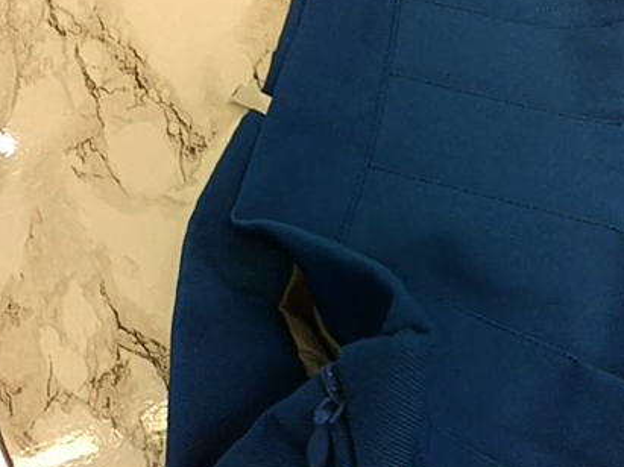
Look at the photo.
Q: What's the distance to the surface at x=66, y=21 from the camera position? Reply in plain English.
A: The surface at x=66, y=21 sits 8.6in from the camera.
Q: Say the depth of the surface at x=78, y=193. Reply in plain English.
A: The distance from the camera to the surface at x=78, y=193 is 7.8in.
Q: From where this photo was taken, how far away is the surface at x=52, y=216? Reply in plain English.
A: The camera depth at the surface at x=52, y=216 is 7.7in.
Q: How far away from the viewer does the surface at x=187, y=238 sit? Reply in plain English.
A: The distance between the lens and the surface at x=187, y=238 is 7.4in.
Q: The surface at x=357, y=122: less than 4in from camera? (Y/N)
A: N
